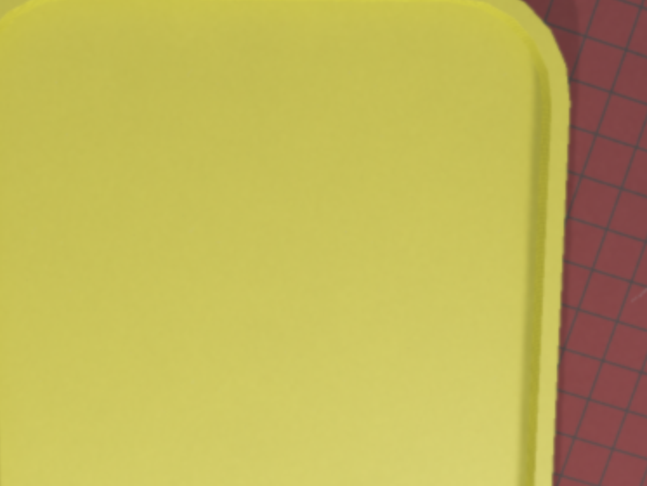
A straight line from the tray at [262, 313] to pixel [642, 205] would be 13.5 cm long.
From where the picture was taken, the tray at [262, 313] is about 27.5 cm away.
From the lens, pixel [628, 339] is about 28.9 cm away.
